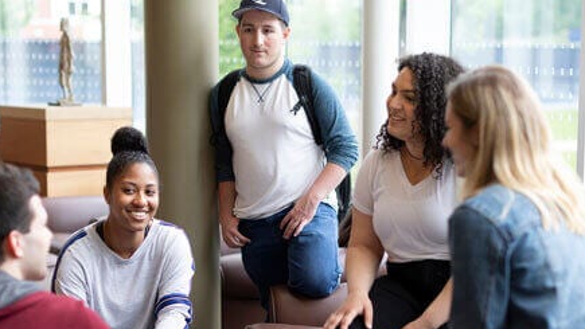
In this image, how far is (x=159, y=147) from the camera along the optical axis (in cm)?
448

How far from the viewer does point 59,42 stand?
27.9ft

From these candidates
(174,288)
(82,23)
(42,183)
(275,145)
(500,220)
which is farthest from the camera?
(82,23)

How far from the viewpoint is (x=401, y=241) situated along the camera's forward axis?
356 cm

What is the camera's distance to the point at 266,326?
13.1 feet

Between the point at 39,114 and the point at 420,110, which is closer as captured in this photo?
the point at 420,110

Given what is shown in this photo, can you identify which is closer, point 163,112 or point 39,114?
point 163,112

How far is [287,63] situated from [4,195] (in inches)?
88.9

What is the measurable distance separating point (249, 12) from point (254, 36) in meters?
0.12

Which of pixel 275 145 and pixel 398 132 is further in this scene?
pixel 275 145

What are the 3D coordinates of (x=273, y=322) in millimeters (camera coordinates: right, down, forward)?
(-71, 595, 4202)

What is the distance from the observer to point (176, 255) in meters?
3.52

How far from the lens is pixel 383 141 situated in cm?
366

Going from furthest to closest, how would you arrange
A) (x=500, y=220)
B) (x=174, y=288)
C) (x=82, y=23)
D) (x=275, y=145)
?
(x=82, y=23) > (x=275, y=145) > (x=174, y=288) > (x=500, y=220)

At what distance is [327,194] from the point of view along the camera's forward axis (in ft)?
14.2

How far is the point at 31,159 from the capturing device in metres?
7.61

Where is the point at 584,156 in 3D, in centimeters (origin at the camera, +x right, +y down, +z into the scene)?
(129, -4, 491)

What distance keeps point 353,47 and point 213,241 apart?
299cm

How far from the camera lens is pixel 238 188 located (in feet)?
14.6

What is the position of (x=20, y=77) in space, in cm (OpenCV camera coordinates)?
(-231, -74, 964)

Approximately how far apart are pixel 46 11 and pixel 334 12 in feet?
9.96

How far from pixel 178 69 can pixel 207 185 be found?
48 cm

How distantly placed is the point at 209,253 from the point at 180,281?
1.10 metres
